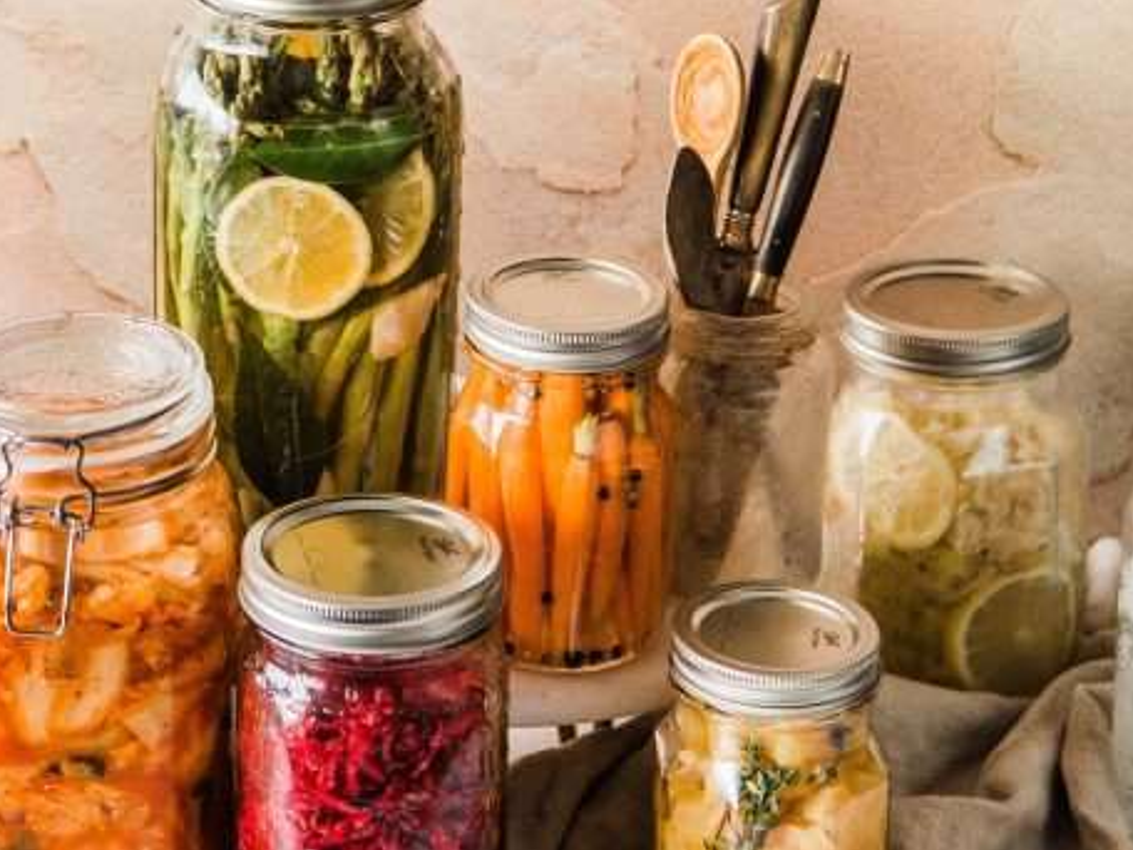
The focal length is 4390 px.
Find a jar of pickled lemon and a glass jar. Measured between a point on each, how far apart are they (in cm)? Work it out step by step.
Jar of pickled lemon: at (960, 473), depth: about 157.7 cm
Glass jar: at (311, 197), depth: about 153.9 cm
Difference in the image plane: about 25.3 cm
Depth difference = 157.7 - 153.9 = 3.8 cm
Straight-line distance = sqrt(difference in the image plane^2 + depth difference^2) = sqrt(25.3^2 + 3.8^2) = 25.6 cm
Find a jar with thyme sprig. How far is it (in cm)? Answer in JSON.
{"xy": [773, 799], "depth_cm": 143.4}
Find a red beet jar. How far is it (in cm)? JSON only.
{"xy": [371, 771], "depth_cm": 141.6}
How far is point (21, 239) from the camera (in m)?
1.726
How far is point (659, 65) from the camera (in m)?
1.681
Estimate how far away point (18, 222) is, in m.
1.723
